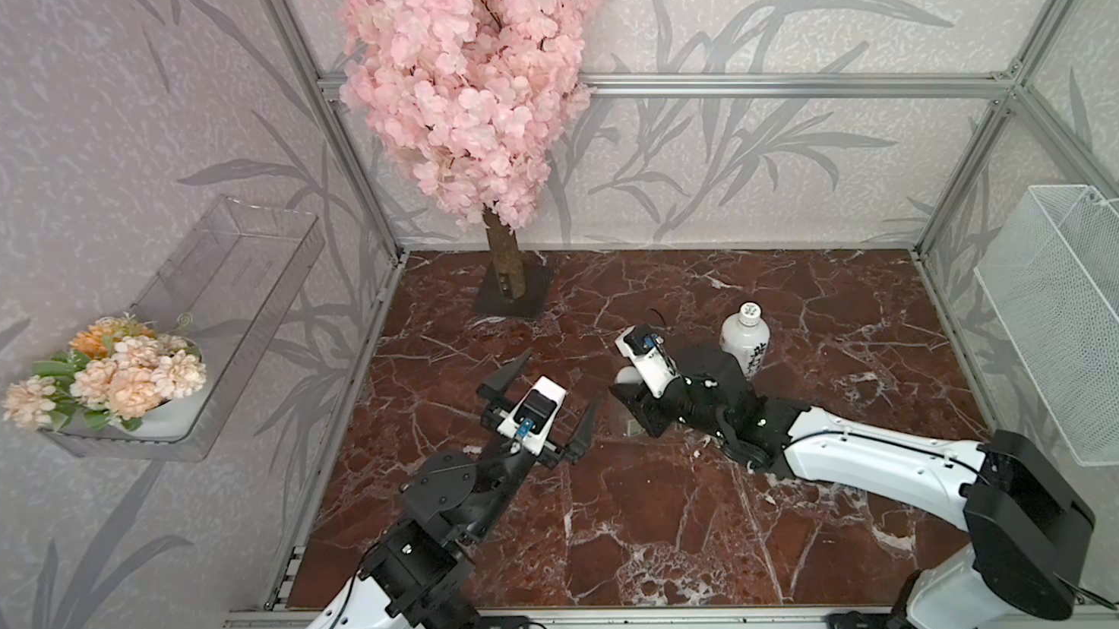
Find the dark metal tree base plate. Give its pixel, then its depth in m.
(491, 300), 1.136 m
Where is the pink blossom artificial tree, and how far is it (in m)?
(484, 103), 0.650 m
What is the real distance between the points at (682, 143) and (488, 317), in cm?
51.3
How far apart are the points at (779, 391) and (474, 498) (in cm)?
63.5
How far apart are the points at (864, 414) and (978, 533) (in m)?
0.55
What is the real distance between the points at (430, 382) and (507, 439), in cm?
48.0
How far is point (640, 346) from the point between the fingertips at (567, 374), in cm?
9.5
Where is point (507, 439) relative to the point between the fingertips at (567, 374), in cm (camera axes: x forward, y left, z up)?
-7.4, 5.7, -6.1
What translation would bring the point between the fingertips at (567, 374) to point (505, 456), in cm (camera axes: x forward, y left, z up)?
-8.4, 5.6, -7.6
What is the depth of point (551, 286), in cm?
116.6
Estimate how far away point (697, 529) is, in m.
0.85
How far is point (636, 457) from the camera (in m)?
0.93
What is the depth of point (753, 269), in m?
1.20
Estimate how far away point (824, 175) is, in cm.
114.2
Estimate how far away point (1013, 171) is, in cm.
99.8
